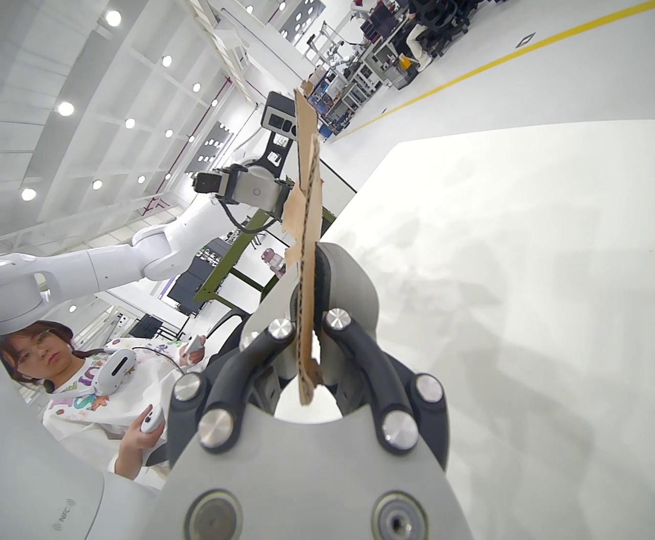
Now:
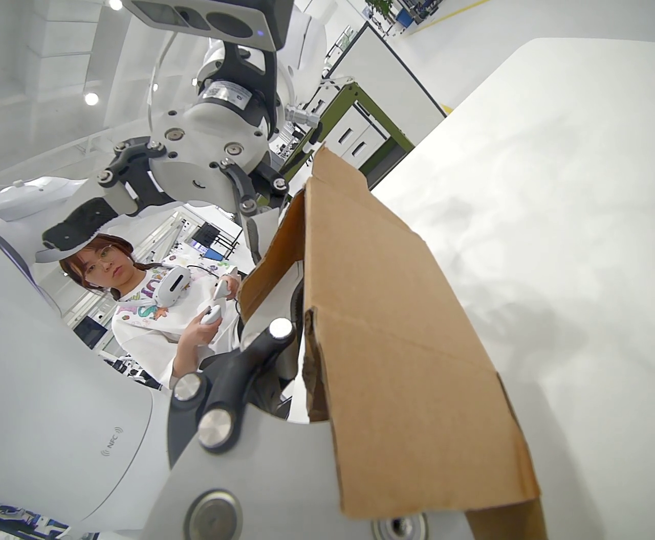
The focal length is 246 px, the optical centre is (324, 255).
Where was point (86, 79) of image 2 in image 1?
[25, 176]
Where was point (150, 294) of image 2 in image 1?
[89, 382]
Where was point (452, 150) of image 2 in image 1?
[360, 215]
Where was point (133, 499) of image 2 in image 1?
out of view
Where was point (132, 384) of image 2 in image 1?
[81, 460]
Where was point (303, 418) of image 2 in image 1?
hidden
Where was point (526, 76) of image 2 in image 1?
[397, 164]
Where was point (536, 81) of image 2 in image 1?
[402, 166]
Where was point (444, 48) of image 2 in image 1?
[359, 149]
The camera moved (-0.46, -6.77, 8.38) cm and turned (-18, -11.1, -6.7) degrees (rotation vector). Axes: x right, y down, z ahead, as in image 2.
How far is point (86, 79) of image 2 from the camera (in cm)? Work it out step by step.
In image 1: (25, 176)
Lens distortion: too large to triangulate
Depth ~ 361.0 cm
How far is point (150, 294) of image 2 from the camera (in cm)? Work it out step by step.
In image 1: (89, 382)
Lens distortion: too large to triangulate
Depth ~ 81.9 cm
